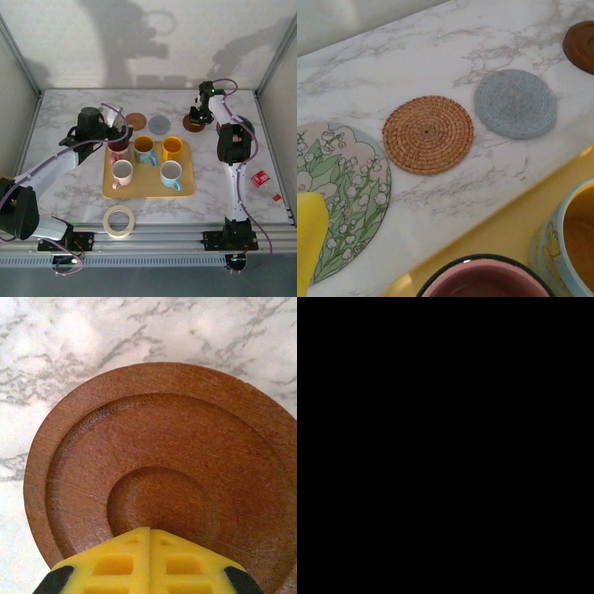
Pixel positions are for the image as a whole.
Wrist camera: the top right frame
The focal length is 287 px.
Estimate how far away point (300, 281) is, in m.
0.083
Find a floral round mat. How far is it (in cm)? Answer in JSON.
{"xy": [315, 173], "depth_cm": 31.4}
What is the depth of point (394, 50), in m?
0.422
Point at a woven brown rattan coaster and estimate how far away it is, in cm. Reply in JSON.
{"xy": [429, 134], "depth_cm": 33.9}
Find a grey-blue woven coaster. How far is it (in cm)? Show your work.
Pixel: (516, 103)
Opposite edges: (473, 104), (557, 104)
Apparent span = 557 − 473 = 84 px
True span ≈ 10.6 cm
Distance from the camera = focal length × true span / apparent span = 287 × 10.6 / 84 = 36.2 cm
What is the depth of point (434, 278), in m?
0.154
